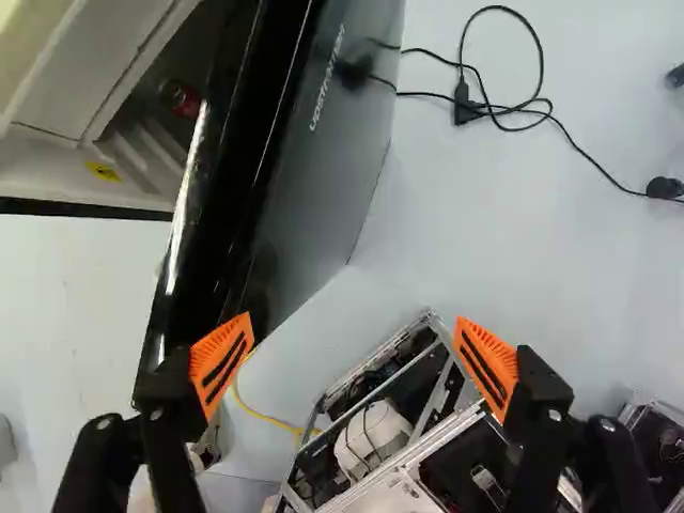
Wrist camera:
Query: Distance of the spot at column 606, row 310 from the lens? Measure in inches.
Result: 34.5
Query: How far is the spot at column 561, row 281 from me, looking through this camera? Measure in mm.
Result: 881
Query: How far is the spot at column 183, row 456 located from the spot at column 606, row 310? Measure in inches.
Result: 48.6
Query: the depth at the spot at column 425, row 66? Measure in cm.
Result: 84.8
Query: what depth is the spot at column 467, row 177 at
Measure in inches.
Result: 34.4
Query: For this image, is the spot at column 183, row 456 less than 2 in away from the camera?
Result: No.
